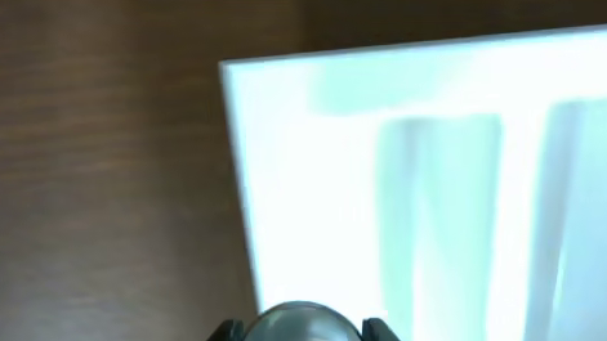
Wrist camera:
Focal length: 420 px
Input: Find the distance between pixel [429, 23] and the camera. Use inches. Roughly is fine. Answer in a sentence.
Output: It's 7 inches away.
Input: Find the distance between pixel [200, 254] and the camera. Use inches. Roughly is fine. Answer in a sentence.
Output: It's 8 inches away.
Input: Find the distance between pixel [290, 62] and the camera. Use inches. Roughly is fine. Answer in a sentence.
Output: It's 5 inches away.
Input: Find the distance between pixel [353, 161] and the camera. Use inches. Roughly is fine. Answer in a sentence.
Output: It's 7 inches away.
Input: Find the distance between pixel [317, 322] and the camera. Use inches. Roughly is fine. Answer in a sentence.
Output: It's 3 inches away.
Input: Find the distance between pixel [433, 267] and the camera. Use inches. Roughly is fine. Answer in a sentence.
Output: It's 8 inches away.
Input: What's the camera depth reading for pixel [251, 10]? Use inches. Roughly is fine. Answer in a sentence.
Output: The depth is 7 inches.
